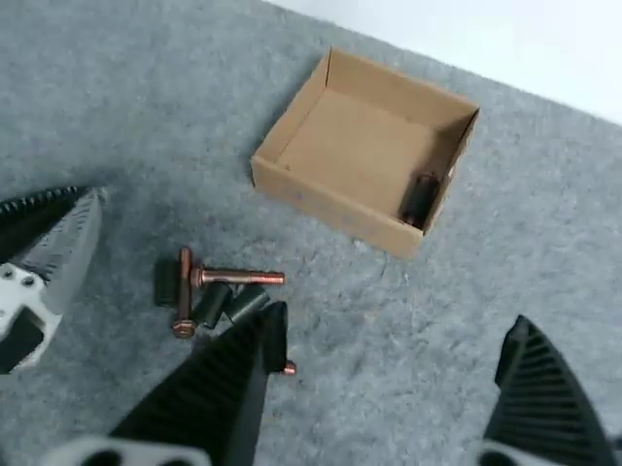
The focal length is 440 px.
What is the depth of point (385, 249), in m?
0.374
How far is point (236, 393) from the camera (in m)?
0.091
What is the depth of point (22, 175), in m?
0.391
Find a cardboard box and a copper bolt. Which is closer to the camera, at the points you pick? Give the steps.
Cardboard box: at (363, 128), depth ≈ 43.5 cm
Copper bolt: at (201, 276), depth ≈ 35.0 cm
Depths: 35.0 < 43.5
Closer: copper bolt
